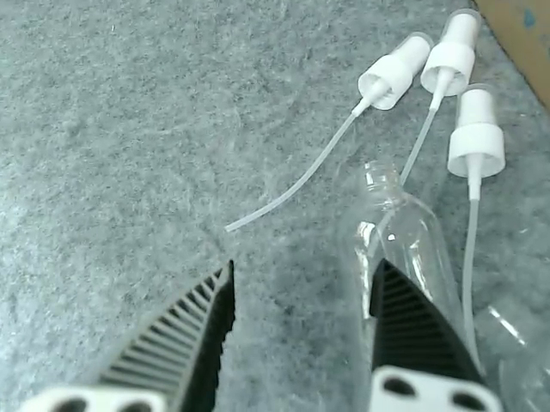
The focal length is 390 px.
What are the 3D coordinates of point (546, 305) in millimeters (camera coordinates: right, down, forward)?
(108, 39, 154)

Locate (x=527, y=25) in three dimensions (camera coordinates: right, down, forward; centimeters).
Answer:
(11.7, -8.4, 17.8)

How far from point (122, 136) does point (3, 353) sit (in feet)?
0.426

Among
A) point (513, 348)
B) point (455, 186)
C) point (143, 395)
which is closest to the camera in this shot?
point (143, 395)

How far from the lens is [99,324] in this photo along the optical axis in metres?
0.191

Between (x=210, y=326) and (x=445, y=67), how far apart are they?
167mm

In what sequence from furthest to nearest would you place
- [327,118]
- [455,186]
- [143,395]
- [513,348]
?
[327,118]
[455,186]
[513,348]
[143,395]

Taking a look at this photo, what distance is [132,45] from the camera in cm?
26.2

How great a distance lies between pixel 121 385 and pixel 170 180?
0.146 meters

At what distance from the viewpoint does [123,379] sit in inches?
3.16

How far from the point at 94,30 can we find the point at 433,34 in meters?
0.225

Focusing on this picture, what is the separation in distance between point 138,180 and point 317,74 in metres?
0.118

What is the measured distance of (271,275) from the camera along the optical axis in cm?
18.2

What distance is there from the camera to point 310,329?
170 mm

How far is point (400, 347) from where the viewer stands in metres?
0.088

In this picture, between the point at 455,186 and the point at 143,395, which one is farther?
the point at 455,186

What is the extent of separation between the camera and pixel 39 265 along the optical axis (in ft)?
0.687

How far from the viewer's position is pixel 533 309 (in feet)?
0.506

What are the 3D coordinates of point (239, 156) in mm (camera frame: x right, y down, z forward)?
(-19, -28, 210)

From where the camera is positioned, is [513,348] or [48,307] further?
[48,307]

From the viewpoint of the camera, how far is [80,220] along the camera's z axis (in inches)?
8.46

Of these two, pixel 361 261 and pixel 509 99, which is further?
pixel 509 99

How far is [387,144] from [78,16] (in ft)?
0.806
